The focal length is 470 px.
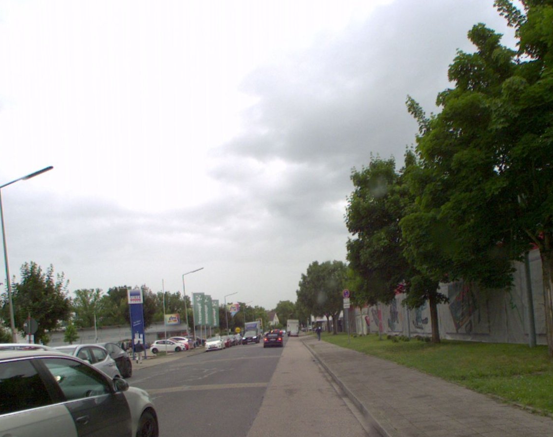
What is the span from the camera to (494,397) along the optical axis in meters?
7.45

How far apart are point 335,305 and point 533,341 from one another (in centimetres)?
5074

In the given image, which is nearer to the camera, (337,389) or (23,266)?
(337,389)

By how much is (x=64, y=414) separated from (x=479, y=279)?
37.2ft

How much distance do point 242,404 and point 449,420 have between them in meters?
4.27

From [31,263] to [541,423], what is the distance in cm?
2829

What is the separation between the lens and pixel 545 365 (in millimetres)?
10095

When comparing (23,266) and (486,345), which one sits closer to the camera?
(486,345)

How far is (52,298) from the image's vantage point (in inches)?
1072

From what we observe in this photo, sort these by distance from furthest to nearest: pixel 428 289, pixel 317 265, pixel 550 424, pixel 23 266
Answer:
pixel 317 265 → pixel 23 266 → pixel 428 289 → pixel 550 424

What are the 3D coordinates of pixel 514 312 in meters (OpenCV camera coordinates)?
(9.28, 3.57, 18.12)

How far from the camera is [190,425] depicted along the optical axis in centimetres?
712

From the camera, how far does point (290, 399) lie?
9.42m

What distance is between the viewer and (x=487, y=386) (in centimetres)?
807

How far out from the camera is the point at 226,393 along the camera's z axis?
429 inches

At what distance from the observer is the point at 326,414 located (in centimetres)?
777

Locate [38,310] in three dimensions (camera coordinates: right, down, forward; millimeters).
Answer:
(-13626, 5151, 26742)

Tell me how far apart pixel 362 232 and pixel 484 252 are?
28.8ft

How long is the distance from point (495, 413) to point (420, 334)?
84.6 ft

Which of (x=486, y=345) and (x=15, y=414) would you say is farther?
(x=486, y=345)

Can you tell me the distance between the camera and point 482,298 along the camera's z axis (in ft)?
69.1

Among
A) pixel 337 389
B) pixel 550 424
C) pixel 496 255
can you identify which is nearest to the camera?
pixel 550 424

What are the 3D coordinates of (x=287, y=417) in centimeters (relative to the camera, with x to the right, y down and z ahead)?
(19, 332, 763)
